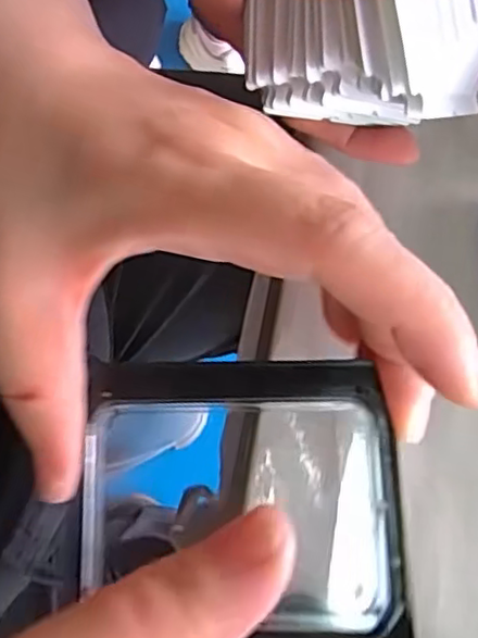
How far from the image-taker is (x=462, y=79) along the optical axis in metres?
0.196

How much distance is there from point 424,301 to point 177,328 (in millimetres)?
285

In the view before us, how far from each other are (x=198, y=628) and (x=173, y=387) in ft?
0.183

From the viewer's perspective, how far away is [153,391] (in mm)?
179

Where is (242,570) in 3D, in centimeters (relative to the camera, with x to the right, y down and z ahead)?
(0.0, 4.6, 14.4)

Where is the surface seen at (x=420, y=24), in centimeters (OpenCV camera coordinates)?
(5.0, -8.2, 17.7)

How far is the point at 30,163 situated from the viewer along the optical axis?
0.156 meters

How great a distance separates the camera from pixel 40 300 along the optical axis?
0.526ft

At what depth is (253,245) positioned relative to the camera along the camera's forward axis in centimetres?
13.5

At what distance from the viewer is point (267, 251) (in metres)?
0.135

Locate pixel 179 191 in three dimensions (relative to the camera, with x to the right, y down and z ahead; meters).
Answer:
(-0.013, -0.027, 0.140)

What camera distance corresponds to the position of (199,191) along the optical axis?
139 millimetres

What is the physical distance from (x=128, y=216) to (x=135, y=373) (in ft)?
0.158

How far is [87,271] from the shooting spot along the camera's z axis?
0.513ft

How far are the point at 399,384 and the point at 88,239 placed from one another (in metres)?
0.078

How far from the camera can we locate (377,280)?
0.423ft
